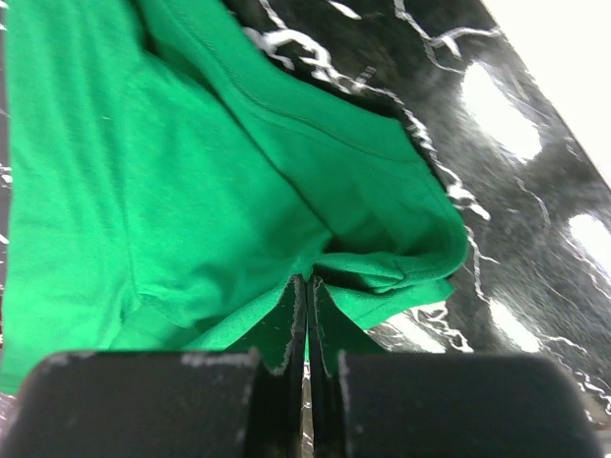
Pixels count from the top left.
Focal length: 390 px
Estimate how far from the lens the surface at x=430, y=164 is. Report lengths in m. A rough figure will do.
Approximately 0.18 metres
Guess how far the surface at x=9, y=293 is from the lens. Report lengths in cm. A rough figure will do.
Approximately 35 centimetres
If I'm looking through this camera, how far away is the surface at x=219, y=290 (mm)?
Approximately 270 millimetres
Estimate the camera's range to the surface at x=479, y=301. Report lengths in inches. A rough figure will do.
Approximately 9 inches
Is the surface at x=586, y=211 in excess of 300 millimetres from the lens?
No
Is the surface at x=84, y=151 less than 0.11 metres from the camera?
No
